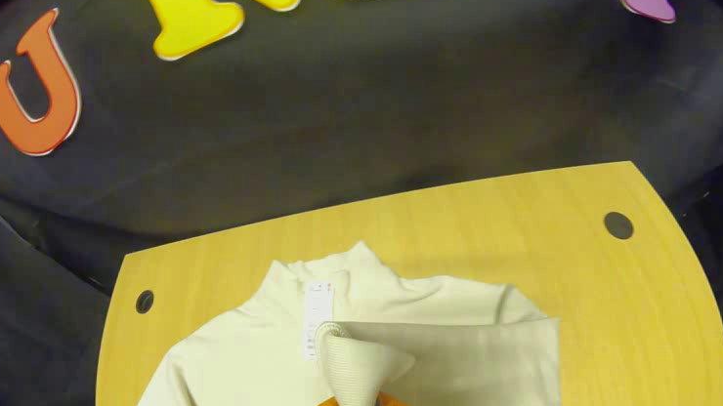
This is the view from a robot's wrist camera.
Question: Depth ordering question: the spot at pixel <251, 238> in front of the cream long-sleeved garment at <242, 361> relative to the camera? (Y/N)
Answer: N.

Question: So how far away from us is the spot at pixel <375, 383> in this picture? A rough figure will do.
Answer: 12 centimeters.

Question: how far is the cream long-sleeved garment at <242, 361> from the spot at pixel <619, 193> in real life
A rough figure will do.
Answer: 72 centimeters.

Question: which is deeper the spot at pixel <506, 200> or the spot at pixel <124, 100>
Answer: The spot at pixel <506, 200>.

